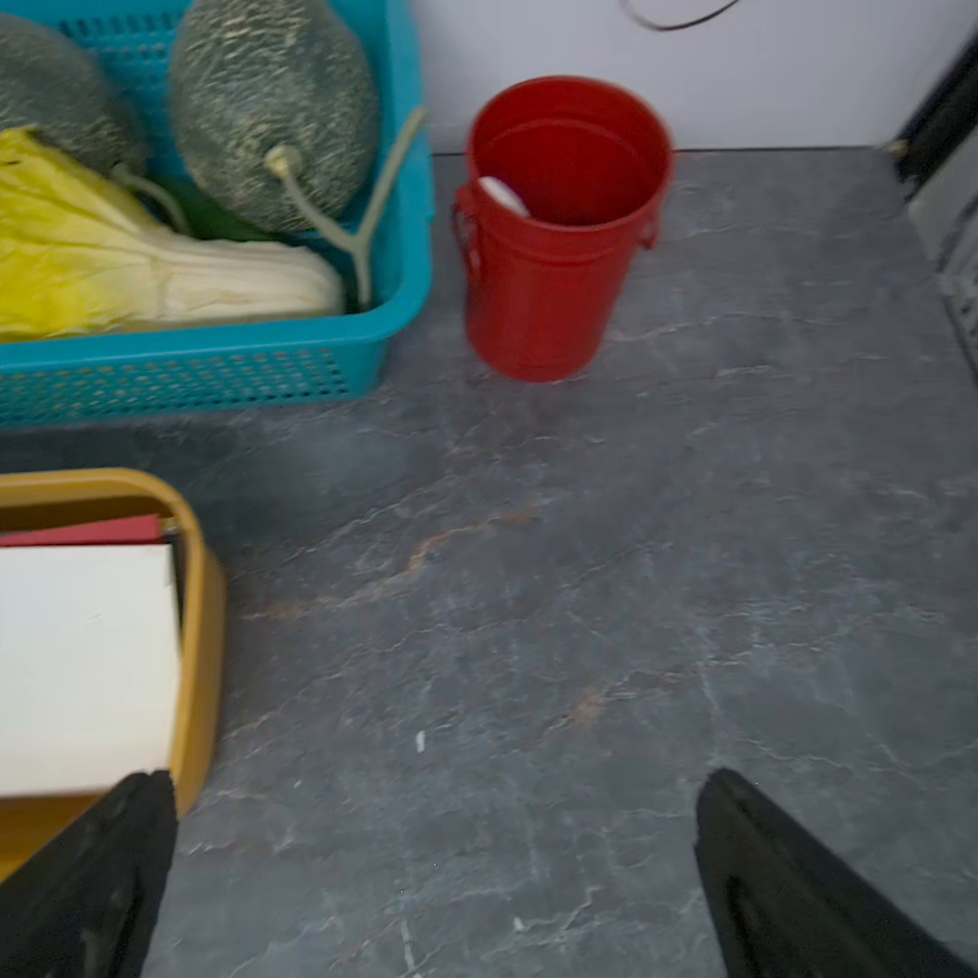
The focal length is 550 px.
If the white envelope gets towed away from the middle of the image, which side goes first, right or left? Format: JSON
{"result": "left"}
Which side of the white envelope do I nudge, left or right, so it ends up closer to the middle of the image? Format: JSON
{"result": "left"}
